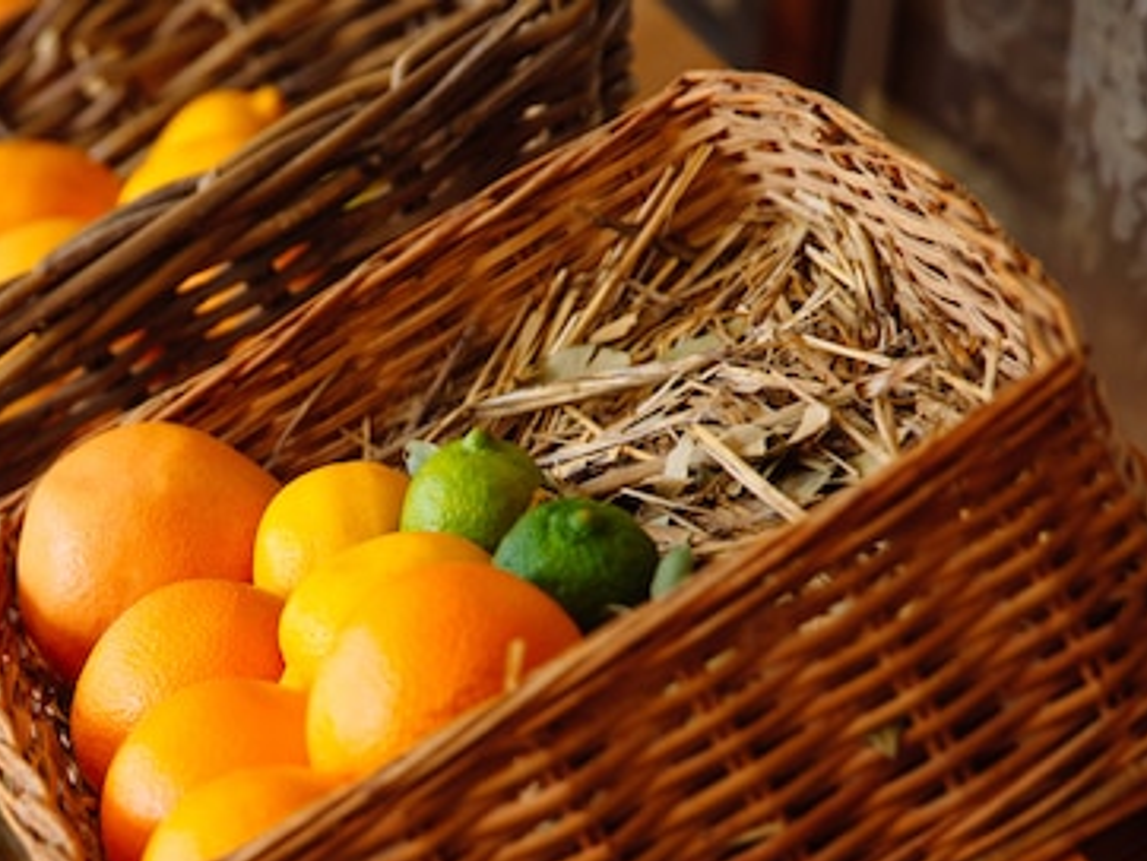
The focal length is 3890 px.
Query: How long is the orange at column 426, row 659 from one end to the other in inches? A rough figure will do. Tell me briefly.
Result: Estimated 3 inches.
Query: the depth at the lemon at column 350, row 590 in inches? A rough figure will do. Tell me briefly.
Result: 45 inches from the camera.
